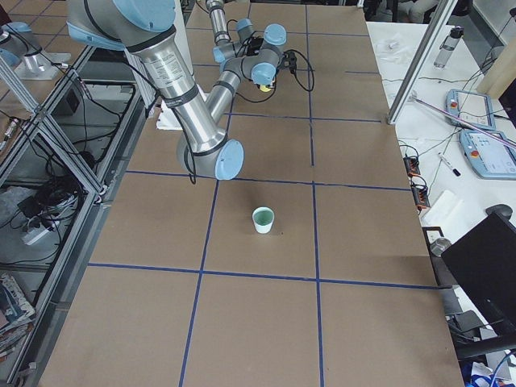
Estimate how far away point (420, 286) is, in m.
0.989
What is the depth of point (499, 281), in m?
0.794
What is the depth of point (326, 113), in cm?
149.0
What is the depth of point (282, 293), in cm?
98.2
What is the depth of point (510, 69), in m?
1.569
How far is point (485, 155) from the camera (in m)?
1.442
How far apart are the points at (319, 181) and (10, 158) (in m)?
1.420
